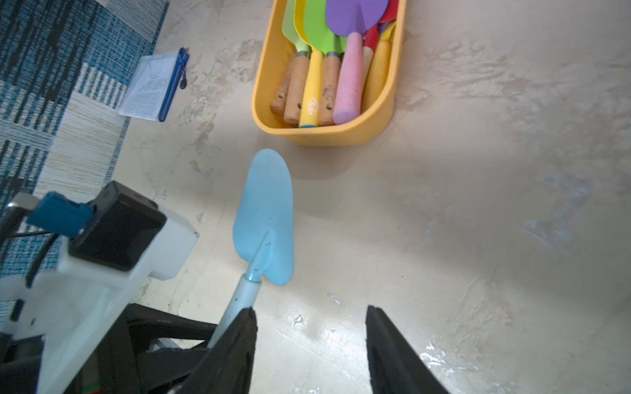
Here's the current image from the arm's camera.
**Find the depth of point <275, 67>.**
Approximately 29.1 cm

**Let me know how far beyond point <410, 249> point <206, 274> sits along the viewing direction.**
Approximately 11.6 cm

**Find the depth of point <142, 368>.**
Approximately 11.1 cm

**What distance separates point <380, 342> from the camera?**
Approximately 7.9 cm

